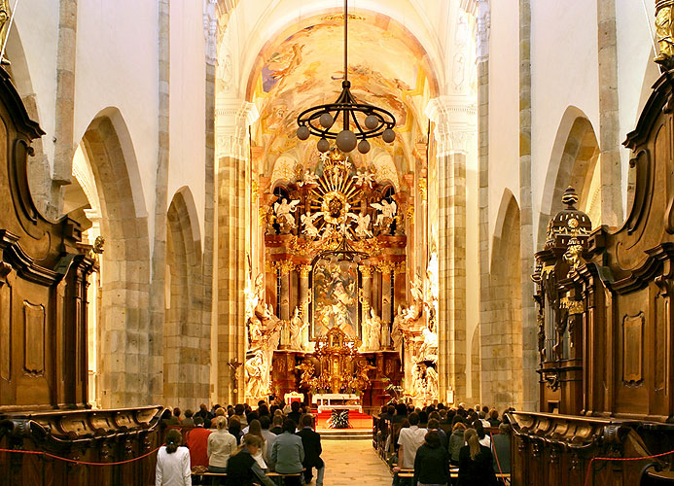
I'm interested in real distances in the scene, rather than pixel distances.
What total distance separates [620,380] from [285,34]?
19749 mm

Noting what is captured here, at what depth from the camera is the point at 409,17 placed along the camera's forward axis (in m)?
25.9

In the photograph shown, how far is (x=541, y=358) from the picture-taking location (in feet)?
39.7

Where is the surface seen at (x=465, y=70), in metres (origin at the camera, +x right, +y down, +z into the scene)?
(3.26, -4.39, 24.28)

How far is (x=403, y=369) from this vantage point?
3556cm

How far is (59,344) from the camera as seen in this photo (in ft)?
32.2

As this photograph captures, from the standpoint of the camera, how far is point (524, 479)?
31.0 ft

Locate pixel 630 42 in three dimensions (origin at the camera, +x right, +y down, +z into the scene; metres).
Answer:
(3.27, -2.24, 10.64)

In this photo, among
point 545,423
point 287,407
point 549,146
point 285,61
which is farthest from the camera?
point 285,61

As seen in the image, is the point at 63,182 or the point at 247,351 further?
the point at 247,351

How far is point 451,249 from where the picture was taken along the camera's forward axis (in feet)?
78.2

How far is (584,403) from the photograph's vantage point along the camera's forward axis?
9.69 m

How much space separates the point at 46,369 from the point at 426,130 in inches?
874

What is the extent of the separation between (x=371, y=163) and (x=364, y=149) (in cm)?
2231

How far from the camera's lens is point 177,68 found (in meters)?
17.2

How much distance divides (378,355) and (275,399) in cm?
564

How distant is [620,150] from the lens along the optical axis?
10922 mm

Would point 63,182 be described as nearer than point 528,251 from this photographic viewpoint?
Yes

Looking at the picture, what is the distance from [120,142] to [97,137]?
0.33 m

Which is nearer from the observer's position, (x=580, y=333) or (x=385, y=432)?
(x=580, y=333)

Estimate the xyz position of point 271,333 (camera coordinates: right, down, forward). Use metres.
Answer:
(-2.19, 3.06, 32.16)

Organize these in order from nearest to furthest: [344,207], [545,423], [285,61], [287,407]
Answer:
[545,423], [287,407], [285,61], [344,207]

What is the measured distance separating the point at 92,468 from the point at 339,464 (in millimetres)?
8992
